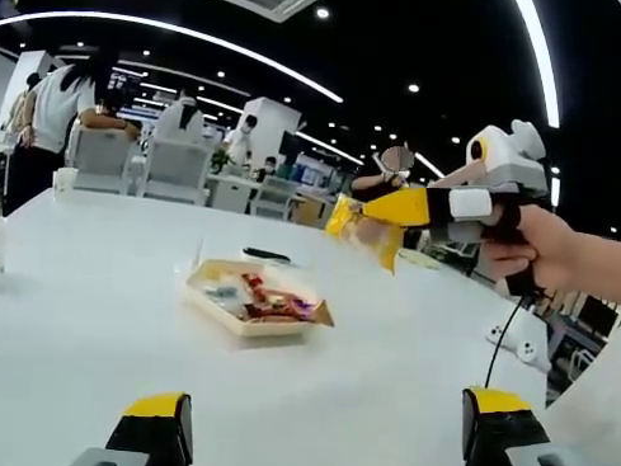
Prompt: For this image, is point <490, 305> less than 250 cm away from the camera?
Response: Yes.

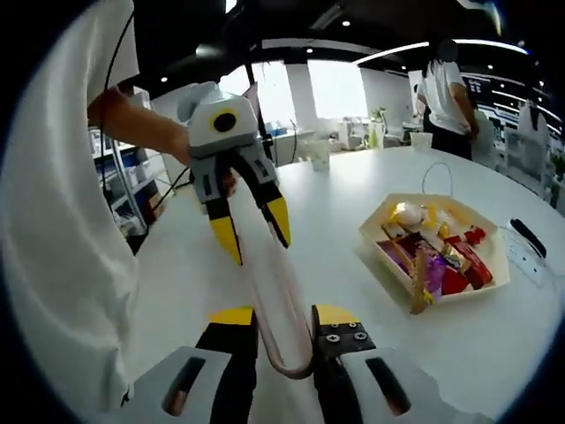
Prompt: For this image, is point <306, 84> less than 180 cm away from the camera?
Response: No.

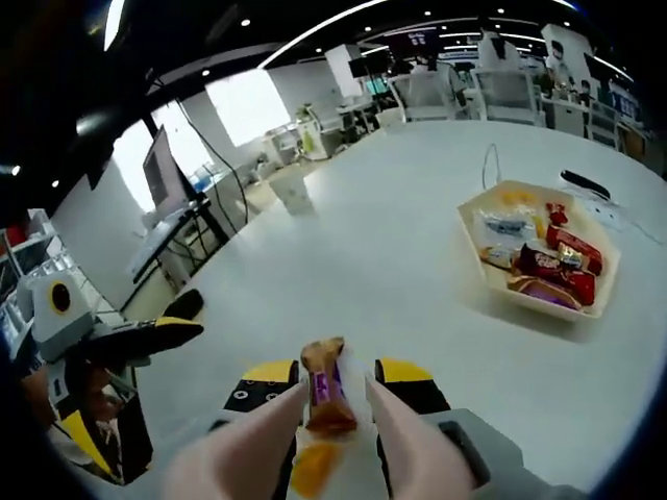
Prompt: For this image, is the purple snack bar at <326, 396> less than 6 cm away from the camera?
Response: No.

